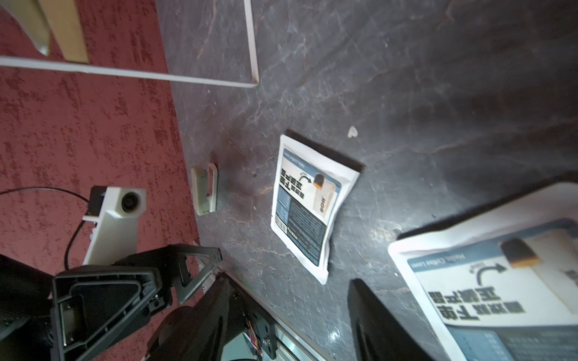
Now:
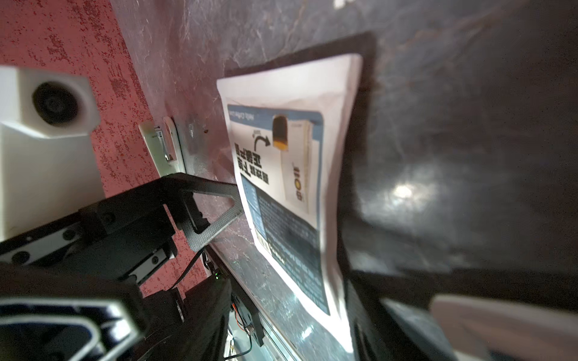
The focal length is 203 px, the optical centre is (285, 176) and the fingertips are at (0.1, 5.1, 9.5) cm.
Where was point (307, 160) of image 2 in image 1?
[329, 198]
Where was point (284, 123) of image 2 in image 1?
[322, 178]
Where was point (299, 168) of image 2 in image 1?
[325, 199]
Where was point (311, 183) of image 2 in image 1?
[328, 208]
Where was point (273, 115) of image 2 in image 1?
[317, 172]
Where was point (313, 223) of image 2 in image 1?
[325, 223]
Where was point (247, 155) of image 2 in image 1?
[291, 180]
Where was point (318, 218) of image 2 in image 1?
[327, 223]
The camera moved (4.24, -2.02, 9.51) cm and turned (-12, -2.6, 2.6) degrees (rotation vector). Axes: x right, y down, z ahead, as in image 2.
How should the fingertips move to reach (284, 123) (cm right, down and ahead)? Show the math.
In image 1: (322, 178)
Lens distortion: small
Corrected for the turn = (322, 178) rotated by (12, 2.6, -2.6) degrees = (332, 133)
Shift in x = 332 - 284 = 48 px
Pixels from centre = 332 - 285 = 47 px
Depth = (focal length · move right - pixels from centre · move ahead) / shift = (203 · 4.24 - 47 · 9.51) / 48 = (860.72 - 446.97) / 48 = 413.75 / 48 = 8.6 cm
Right of the camera ≈ 0.0 cm
Down from the camera ≈ -2.1 cm
Offset = (right, down, depth) - fingertips = (0.0, -2.1, 8.6) - (0.1, 5.1, 9.5) = (-0.1, -7.2, -0.9) cm
Would the fingertips close on that exact spot? no
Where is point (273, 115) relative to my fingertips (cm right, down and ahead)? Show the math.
In image 1: (317, 172)
Lens distortion: small
Corrected for the turn = (317, 172) rotated by (12, 2.6, -2.6) degrees = (326, 127)
Shift in x = 326 - 273 = 53 px
Pixels from centre = 326 - 285 = 41 px
Depth = (focal length · move right - pixels from centre · move ahead) / shift = (203 · 4.24 - 41 · 9.51) / 53 = (860.72 - 389.91) / 53 = 470.81 / 53 = 8.9 cm
Right of the camera ≈ -0.5 cm
Down from the camera ≈ -2.5 cm
Offset = (right, down, depth) - fingertips = (-0.5, -2.5, 8.9) - (0.1, 5.1, 9.5) = (-0.6, -7.6, -0.6) cm
Would the fingertips close on that exact spot? no
